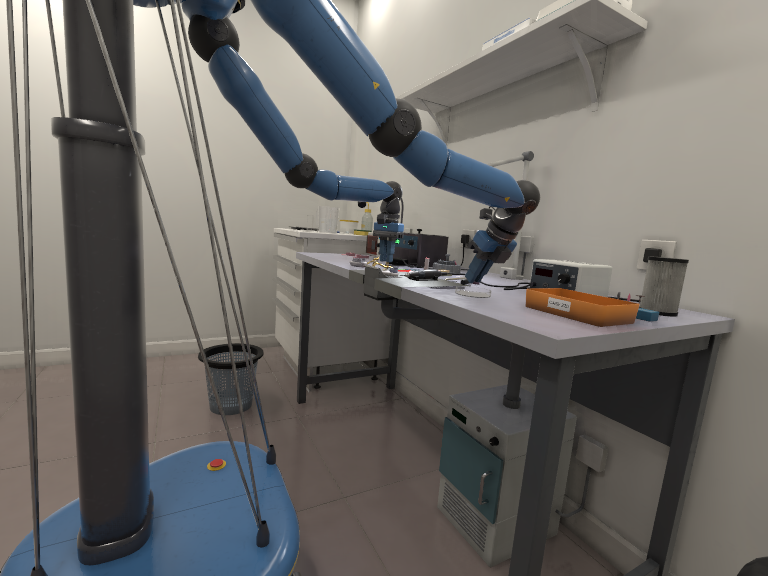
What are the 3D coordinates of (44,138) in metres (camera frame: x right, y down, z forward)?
(-1.857, -0.818, 2.028)

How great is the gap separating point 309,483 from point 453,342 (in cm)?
83.1

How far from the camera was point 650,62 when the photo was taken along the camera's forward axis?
1.027 m

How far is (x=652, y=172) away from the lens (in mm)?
1026

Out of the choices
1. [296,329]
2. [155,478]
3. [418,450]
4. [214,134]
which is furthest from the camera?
[214,134]

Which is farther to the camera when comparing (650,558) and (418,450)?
(418,450)

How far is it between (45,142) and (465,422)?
2.589 m

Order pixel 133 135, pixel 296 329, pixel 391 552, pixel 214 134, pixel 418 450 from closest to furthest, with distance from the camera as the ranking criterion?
pixel 133 135
pixel 391 552
pixel 418 450
pixel 296 329
pixel 214 134

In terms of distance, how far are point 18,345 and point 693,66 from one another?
3.242 meters

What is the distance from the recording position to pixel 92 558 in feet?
2.322

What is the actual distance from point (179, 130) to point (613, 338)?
259.5 cm

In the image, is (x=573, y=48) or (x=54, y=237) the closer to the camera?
(x=573, y=48)

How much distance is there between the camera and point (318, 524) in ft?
3.894

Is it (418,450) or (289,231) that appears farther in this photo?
(289,231)

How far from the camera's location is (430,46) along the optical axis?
1927 mm

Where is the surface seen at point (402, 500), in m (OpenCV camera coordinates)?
(0.066, 0.756, 1.320)

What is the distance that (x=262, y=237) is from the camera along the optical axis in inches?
104.65

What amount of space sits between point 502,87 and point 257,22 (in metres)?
1.834

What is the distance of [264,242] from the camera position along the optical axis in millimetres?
2671

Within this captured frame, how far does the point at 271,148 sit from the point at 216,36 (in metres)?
0.265

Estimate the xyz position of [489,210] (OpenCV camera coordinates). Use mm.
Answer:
(258, -189, 906)

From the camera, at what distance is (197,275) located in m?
2.502

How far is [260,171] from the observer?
2.576 meters
